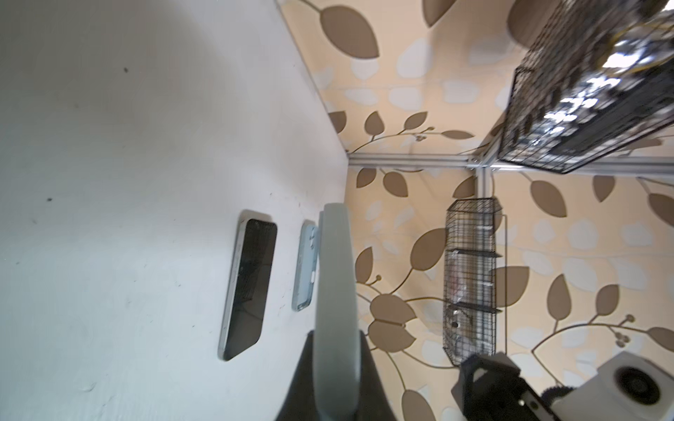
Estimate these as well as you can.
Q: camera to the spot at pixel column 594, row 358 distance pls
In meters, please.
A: About 0.573 meters.
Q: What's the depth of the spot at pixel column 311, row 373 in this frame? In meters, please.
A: About 0.070 meters.
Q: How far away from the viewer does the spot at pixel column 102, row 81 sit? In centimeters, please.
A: About 13.8 centimeters.
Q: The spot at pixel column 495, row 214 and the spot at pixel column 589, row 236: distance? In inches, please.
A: About 9.0 inches.
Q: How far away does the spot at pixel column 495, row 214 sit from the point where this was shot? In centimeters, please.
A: About 67.9 centimeters.
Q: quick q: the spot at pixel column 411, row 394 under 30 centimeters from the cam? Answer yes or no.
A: No.
